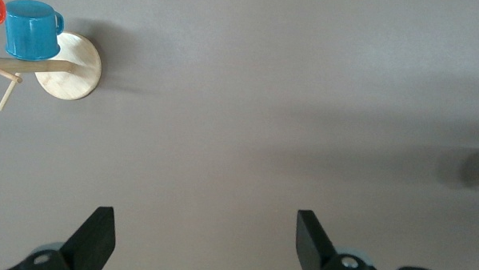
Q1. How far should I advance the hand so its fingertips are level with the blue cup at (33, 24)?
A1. 0.297 metres.

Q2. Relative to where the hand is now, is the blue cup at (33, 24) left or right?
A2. Left.

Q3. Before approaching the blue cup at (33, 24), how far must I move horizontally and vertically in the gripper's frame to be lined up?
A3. Left 0.268 metres, then up 0.161 metres.

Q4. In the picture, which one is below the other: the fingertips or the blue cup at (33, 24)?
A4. The fingertips.

